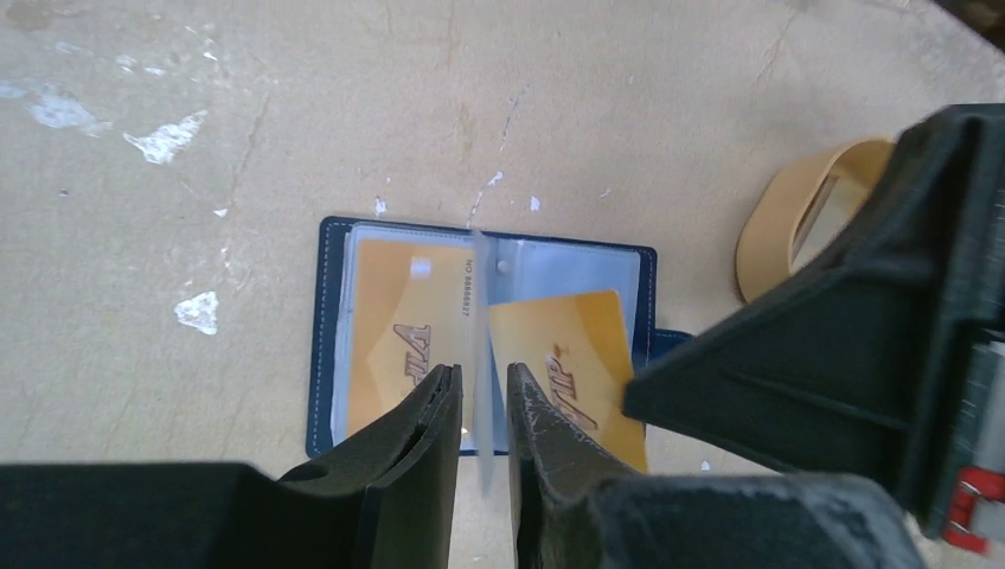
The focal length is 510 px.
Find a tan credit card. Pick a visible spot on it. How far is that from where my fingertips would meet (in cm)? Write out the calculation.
Where the fingertips would meet: pixel (483, 375), depth: about 14.8 cm
Tan credit card: pixel (413, 291), depth: about 22.4 cm
Forward = object depth - fingertip depth = 22.4 - 14.8 = 7.6 cm
Right of the fingertips: about -3.5 cm
Down from the fingertips: about -2.4 cm
Total distance = sqrt(forward^2 + right^2 + down^2) = sqrt(7.6^2 + (-3.5)^2 + (-2.4)^2) = 8.7 cm
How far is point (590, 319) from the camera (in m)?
0.17
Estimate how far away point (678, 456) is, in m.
0.26
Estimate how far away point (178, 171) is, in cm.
20.3
